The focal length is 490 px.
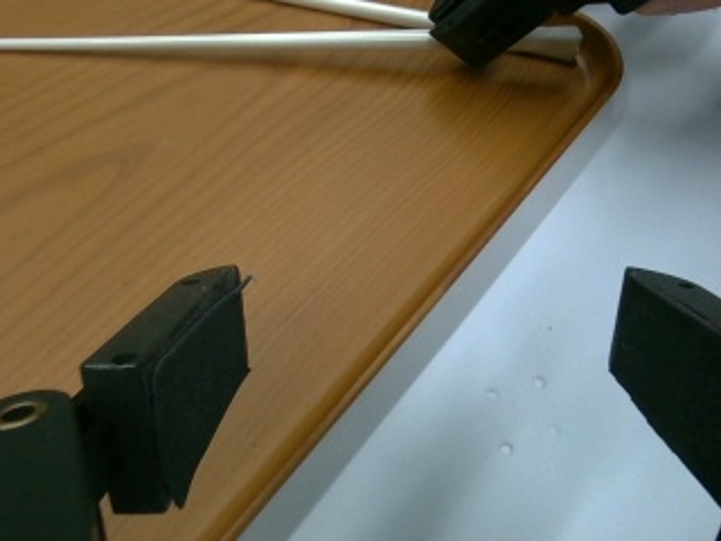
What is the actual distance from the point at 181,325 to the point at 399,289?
91 mm

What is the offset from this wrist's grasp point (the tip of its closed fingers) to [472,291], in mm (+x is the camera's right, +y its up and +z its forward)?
(22, 1, 46)

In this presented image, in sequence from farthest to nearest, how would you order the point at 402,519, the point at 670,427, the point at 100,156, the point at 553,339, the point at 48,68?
the point at 48,68
the point at 100,156
the point at 553,339
the point at 402,519
the point at 670,427

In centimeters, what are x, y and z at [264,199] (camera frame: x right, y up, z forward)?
(-3.3, 2.5, 17.3)

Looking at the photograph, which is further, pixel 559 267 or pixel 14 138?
pixel 14 138

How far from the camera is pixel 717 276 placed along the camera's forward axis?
16.1 cm

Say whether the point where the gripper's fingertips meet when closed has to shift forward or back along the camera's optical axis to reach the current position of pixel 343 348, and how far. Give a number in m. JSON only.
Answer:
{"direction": "forward", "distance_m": 0.035}

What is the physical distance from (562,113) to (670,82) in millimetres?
59

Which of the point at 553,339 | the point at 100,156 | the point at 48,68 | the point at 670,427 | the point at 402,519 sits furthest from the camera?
the point at 48,68

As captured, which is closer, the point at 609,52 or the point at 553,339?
the point at 553,339

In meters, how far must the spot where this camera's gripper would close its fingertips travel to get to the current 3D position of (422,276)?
0.047

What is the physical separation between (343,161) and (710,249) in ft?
0.443

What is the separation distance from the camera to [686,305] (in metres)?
0.077

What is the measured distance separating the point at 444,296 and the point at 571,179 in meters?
0.071

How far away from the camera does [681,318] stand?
0.076m

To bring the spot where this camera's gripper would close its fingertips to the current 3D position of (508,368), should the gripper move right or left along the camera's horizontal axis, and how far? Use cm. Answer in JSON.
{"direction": "right", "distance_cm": 3.0}

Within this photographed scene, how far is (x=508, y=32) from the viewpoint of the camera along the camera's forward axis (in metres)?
0.181

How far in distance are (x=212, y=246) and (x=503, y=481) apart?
0.375 ft

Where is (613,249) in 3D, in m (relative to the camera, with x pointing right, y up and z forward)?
(0.089, 0.007, 0.167)

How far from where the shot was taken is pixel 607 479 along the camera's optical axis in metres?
0.131

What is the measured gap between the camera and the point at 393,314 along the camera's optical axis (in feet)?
0.501

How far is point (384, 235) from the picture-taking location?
0.166 m

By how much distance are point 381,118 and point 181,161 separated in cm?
7.7

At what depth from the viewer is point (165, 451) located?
0.226 ft

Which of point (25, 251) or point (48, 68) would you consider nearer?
point (25, 251)

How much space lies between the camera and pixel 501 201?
0.566 feet

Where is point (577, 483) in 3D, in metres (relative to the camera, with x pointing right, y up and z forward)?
(0.060, -0.059, 0.131)
